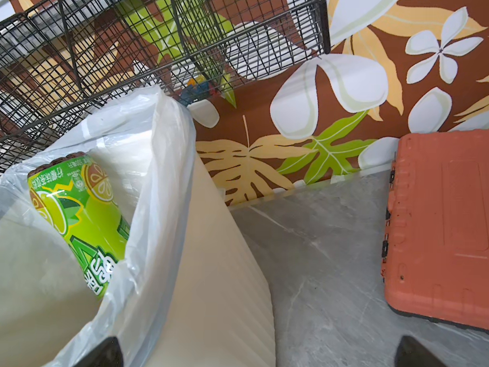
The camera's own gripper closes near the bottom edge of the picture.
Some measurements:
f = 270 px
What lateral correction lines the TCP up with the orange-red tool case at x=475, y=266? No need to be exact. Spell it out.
Twenty-four centimetres right
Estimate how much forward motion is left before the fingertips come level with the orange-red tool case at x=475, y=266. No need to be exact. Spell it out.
Seventeen centimetres
